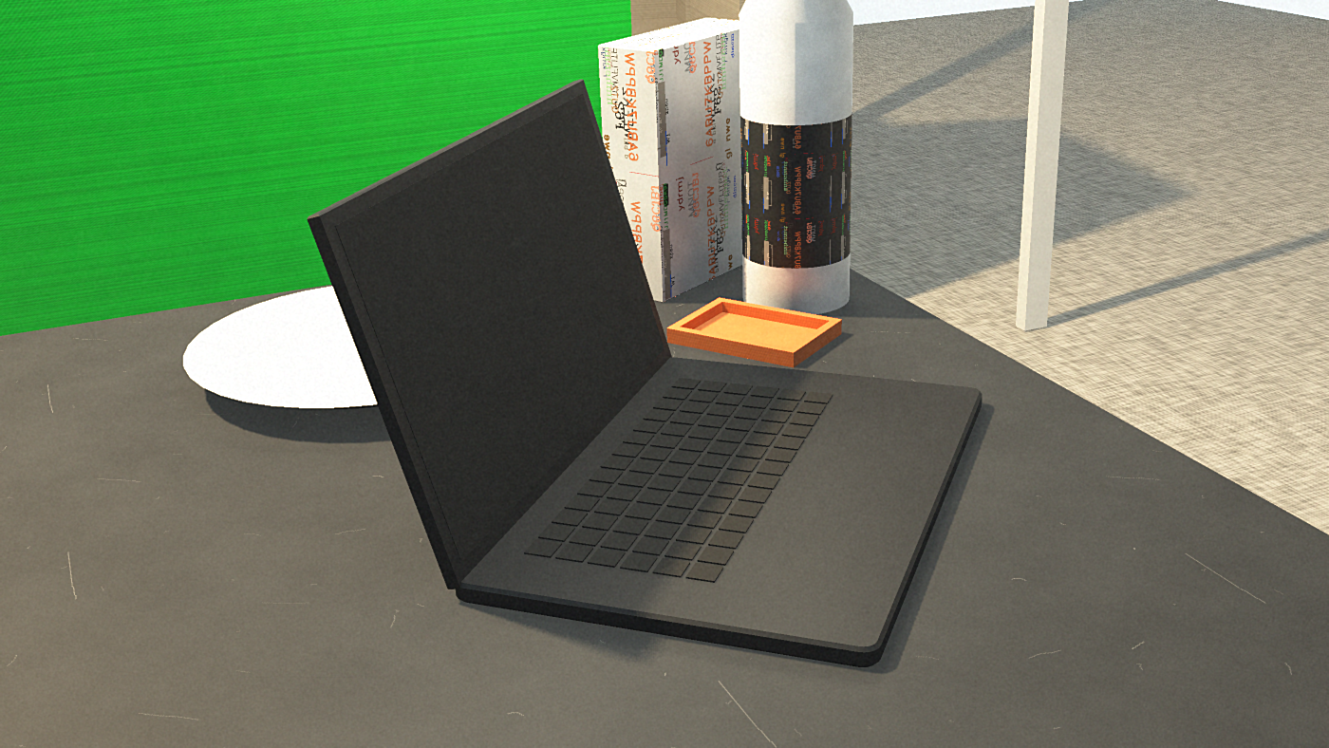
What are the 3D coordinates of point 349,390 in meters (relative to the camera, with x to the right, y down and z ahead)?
(-0.227, 0.012, 1.086)

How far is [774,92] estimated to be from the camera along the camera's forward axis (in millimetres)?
1148

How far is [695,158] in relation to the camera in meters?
1.245

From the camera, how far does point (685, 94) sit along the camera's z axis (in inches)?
47.88

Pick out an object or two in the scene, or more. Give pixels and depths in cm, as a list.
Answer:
- tray [755,331]: 117.3 cm

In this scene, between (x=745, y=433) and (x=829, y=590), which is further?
(x=745, y=433)

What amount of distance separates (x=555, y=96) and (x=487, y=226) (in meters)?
0.151

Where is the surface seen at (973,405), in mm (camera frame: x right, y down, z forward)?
(206, 21, 1005)

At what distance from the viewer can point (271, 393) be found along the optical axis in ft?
3.535

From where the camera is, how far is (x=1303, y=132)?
4.378 metres

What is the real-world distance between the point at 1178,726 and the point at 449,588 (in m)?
0.374

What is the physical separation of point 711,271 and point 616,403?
31.4cm

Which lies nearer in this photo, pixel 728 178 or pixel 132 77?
pixel 728 178

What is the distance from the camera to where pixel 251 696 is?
73.8 cm

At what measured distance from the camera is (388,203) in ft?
2.649

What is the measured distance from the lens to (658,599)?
787 mm

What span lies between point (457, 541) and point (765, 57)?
0.502 metres
